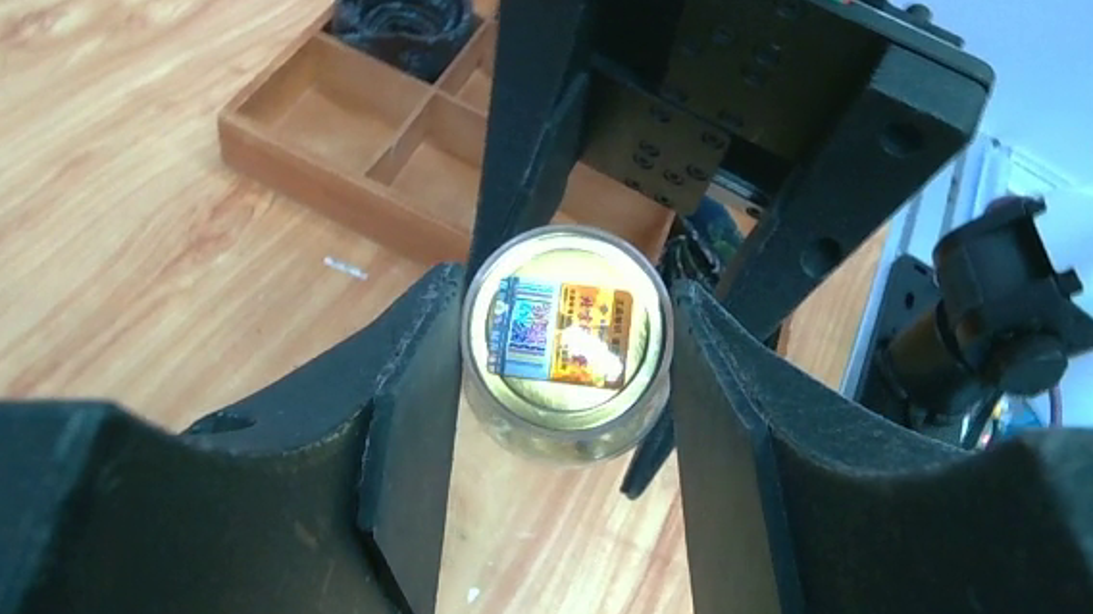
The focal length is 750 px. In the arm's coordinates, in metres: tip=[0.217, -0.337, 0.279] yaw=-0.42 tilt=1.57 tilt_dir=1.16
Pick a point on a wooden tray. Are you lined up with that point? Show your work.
Wooden tray: pixel (372, 170)
Where the gripper would land if lowered vertically: (570, 288)
Offset right in the picture ~ -0.065 m
Offset up in the picture ~ 0.201 m
Picture right, in the arm's axes = (cos(yaw), sin(yaw)) = (cos(-0.42), sin(-0.42)) = (0.913, -0.408)
Picture up, in the arm's axes = (-sin(yaw), cos(yaw)) = (0.408, 0.913)
Move = offset right * picture right + offset up * picture up = -0.065 * (0.913, -0.408) + 0.201 * (0.408, 0.913) = (0.023, 0.210) m
Goal = tip + move = (0.217, -0.337) + (0.023, 0.210) = (0.240, -0.127) m
Distance to move = sqrt(0.023**2 + 0.210**2) = 0.211 m
Lined up (within 0.02 m)? 0.211 >= 0.02, so no
